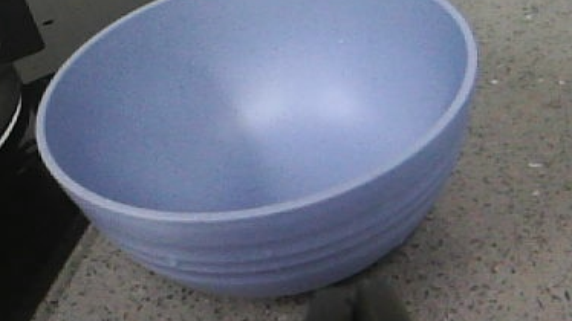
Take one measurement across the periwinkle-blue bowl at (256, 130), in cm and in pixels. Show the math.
Actual span ≈ 13.5 cm
Edges: (37, 132), (464, 132)
Span in the image = 464 - 37 = 427 px
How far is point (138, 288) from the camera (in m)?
0.284
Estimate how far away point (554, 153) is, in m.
0.313
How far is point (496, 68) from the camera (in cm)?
36.7
